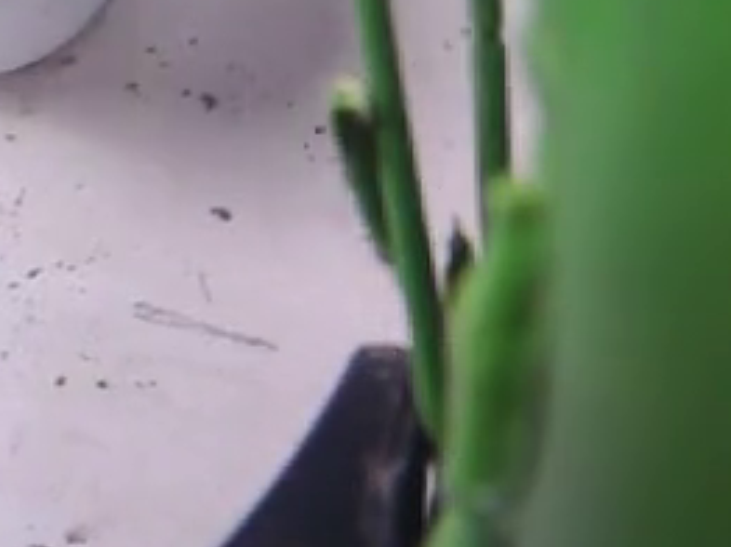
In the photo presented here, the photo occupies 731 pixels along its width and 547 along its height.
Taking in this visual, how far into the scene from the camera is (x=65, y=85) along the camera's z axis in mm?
427

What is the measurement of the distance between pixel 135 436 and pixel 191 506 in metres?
0.03

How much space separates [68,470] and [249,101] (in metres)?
0.12

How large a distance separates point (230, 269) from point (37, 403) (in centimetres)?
6.2

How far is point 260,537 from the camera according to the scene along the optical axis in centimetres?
8.9

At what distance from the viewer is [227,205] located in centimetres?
41.5

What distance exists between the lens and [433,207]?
418mm

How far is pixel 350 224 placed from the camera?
413mm

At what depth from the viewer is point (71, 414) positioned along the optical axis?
0.39 meters

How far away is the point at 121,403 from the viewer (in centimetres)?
39.2

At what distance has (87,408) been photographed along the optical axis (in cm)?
39.2

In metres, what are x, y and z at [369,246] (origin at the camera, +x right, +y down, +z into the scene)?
(0.001, -0.008, 0.411)

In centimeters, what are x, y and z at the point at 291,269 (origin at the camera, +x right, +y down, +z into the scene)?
(-2.1, -0.1, 40.8)

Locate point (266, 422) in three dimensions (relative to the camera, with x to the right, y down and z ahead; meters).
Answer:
(-0.027, 0.040, 0.392)

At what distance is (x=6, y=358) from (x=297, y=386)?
7.9 centimetres

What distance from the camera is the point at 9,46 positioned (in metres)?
0.40
